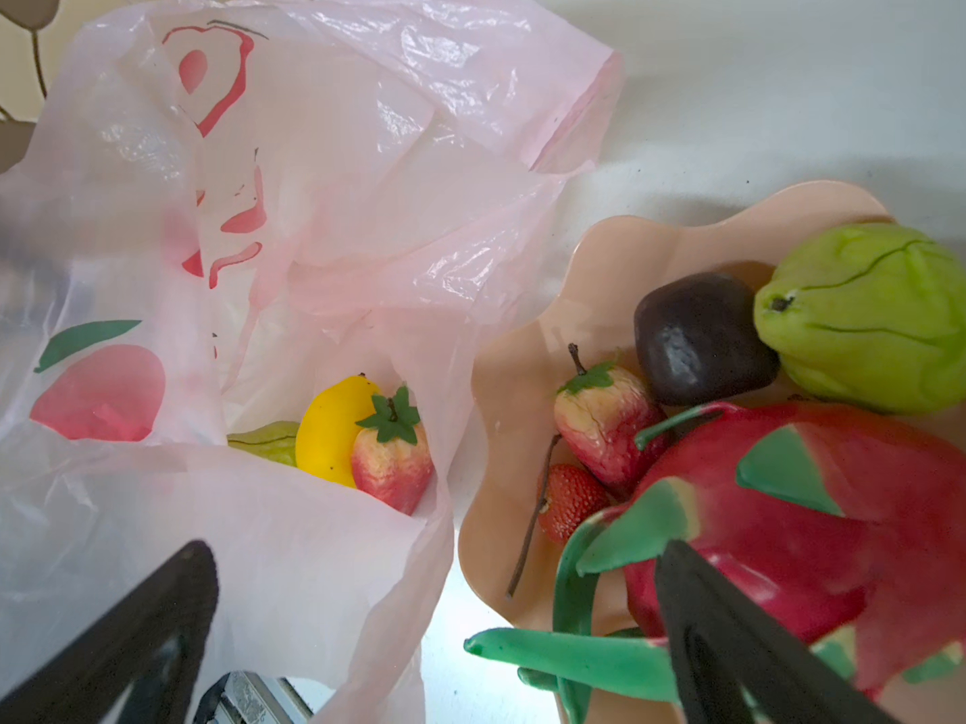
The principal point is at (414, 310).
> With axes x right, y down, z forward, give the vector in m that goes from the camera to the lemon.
(-0.073, 0.077, 0.316)
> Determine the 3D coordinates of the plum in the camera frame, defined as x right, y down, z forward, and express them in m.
(0.118, 0.013, 0.202)
